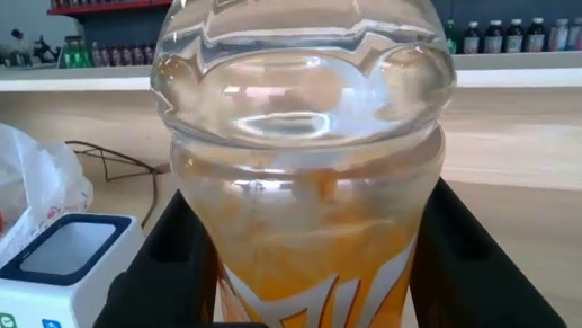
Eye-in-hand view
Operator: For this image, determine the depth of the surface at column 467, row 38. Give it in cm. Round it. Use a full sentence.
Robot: The surface at column 467, row 38 lies at roughly 162 cm from the camera.
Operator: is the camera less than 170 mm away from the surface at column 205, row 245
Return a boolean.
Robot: True
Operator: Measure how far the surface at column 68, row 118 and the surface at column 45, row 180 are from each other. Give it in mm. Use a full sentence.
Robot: The direct distance between the surface at column 68, row 118 and the surface at column 45, row 180 works out to 354 mm.
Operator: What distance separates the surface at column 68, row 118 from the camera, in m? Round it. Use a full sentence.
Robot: The surface at column 68, row 118 has a depth from the camera of 0.76 m.
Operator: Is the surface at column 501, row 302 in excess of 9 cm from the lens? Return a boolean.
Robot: False
